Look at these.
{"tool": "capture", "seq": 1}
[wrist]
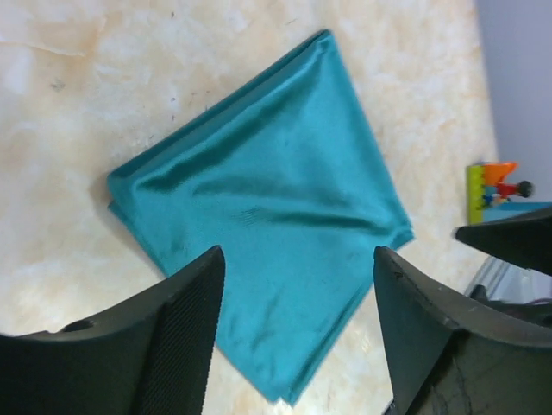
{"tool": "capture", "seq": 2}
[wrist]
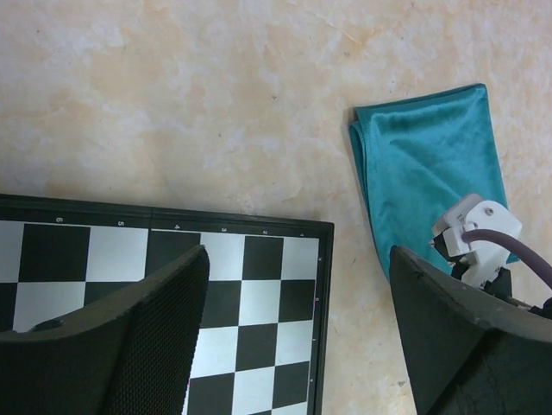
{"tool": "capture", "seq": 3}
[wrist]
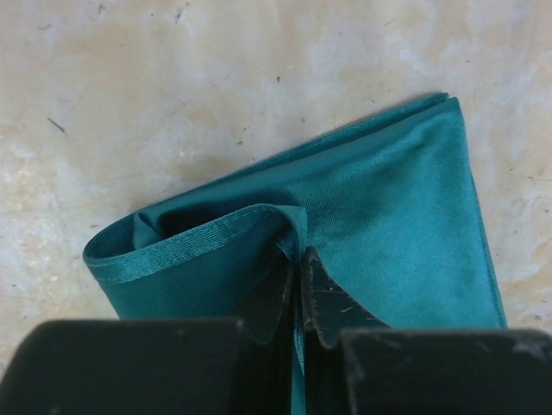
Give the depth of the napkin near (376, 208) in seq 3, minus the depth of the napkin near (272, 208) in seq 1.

-15.4 cm

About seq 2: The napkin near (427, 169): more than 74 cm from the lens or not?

nope

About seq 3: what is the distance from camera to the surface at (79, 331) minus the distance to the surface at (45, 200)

-11.3 cm

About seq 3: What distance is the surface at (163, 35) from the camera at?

13.7 cm

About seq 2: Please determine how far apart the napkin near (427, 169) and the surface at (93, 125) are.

34.6 cm

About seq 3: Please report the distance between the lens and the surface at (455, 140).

15.2 cm

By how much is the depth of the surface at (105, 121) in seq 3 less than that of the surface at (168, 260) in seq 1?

11.7 cm

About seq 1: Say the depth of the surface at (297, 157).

32.5 cm

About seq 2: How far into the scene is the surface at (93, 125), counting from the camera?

26.8 cm

